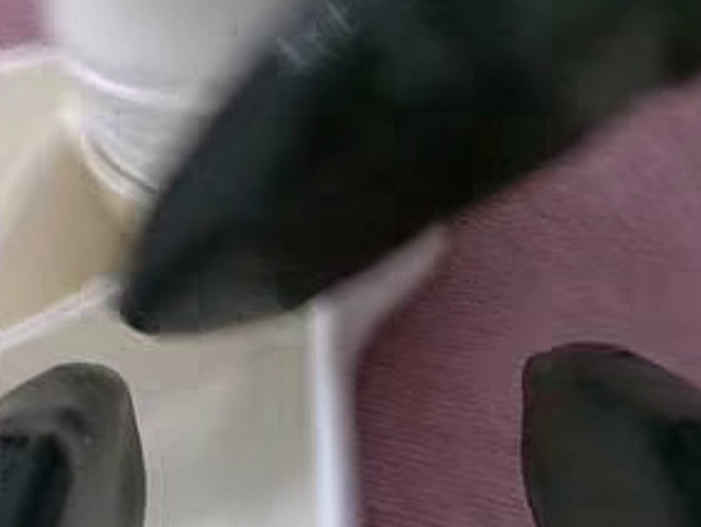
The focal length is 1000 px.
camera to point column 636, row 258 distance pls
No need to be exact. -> approx. 18 cm
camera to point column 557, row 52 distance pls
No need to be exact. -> approx. 9 cm
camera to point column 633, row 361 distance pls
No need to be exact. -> approx. 9 cm
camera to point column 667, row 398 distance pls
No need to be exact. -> approx. 8 cm
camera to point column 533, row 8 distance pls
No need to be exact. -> approx. 9 cm
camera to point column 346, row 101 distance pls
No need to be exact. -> approx. 9 cm
